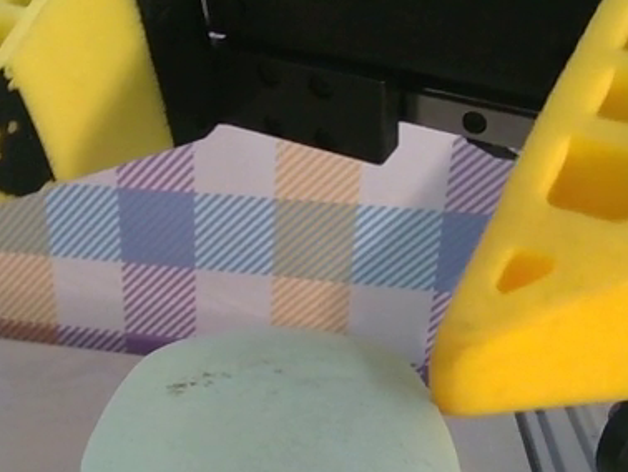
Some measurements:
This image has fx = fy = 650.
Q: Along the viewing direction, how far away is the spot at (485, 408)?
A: Close to 0.079 m.
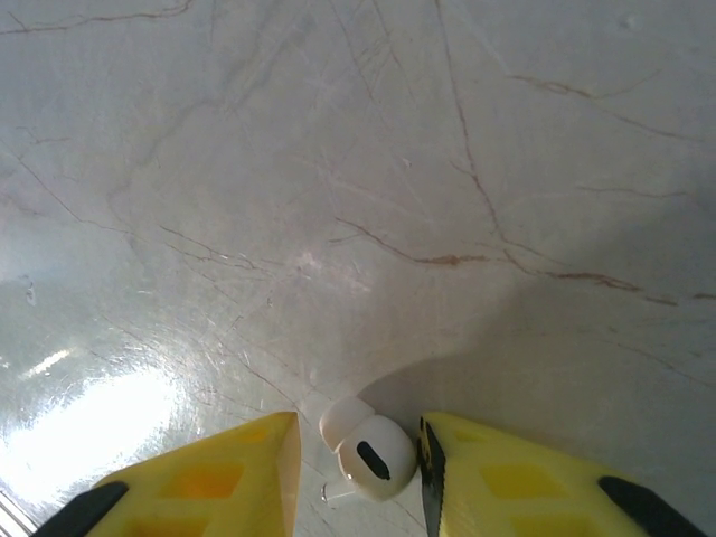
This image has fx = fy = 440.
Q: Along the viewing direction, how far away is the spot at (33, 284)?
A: Close to 0.158 m.
